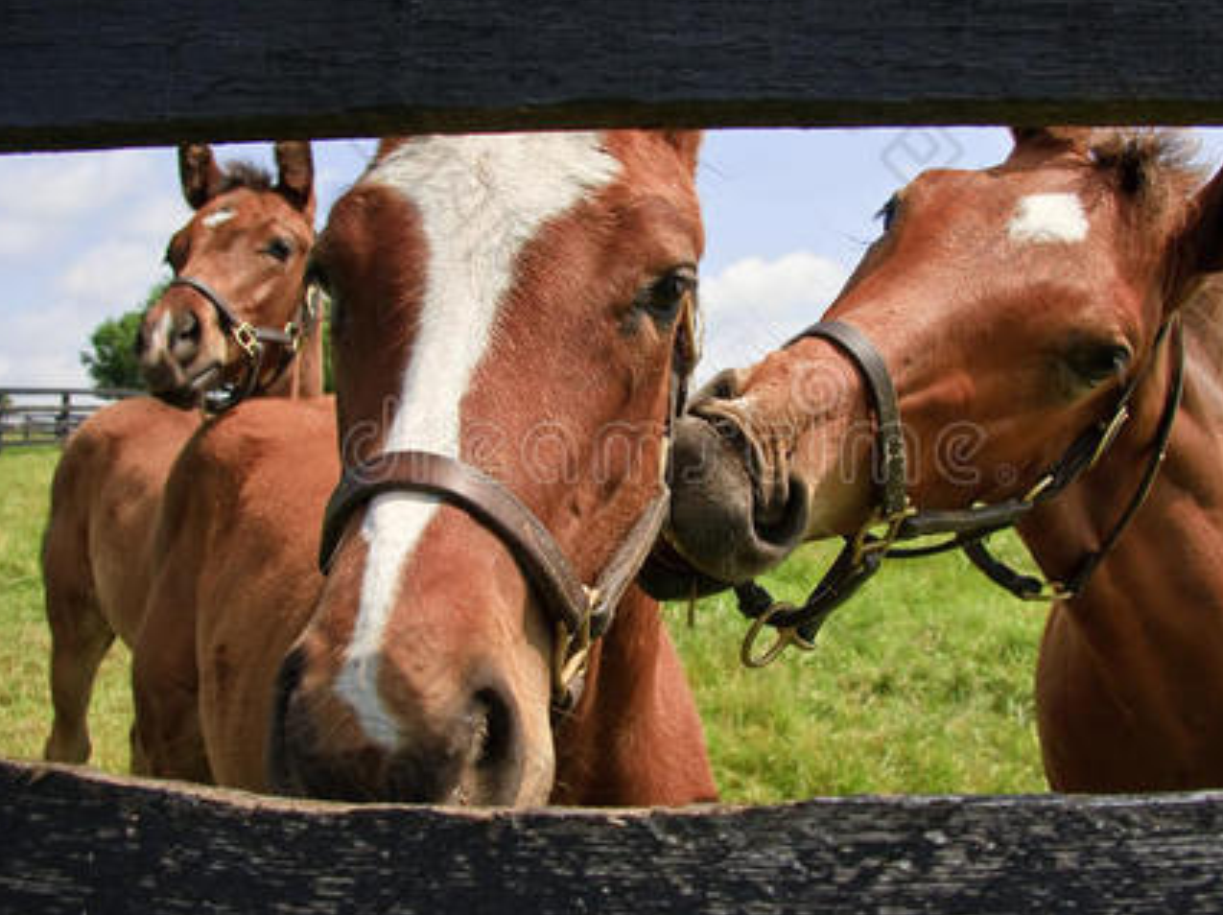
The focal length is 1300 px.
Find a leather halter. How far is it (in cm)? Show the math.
Pixel: (948, 525)
Endpoints: (740, 599), (1184, 387)
Apparent size = sqrt((1184 - 740)**2 + (599 - 387)**2) = 492 px
Physical size ~ 38.0 cm
Depth = focal length * physical size / apparent size = 1300 * 38.0 / 492 = 100.4 cm
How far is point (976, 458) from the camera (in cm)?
100.8
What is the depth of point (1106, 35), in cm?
46.8
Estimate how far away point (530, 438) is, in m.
0.74
